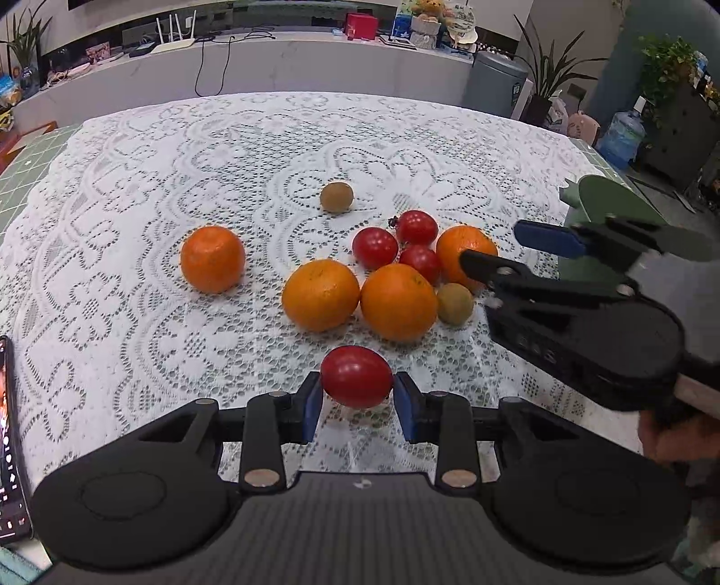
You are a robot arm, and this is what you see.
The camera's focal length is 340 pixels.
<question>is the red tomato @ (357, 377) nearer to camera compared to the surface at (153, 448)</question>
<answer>no</answer>
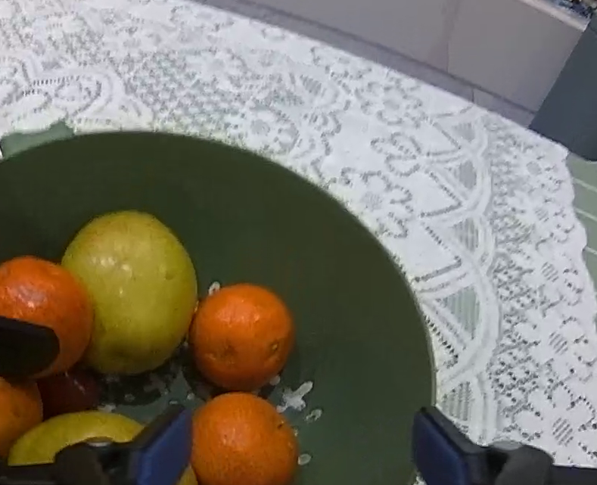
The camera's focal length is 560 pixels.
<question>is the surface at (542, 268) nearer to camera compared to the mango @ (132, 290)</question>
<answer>no</answer>
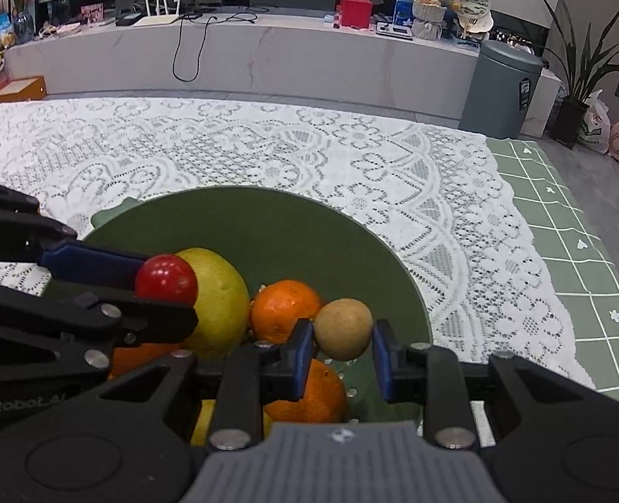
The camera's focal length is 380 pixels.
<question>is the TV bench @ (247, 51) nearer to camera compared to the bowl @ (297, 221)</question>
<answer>no</answer>
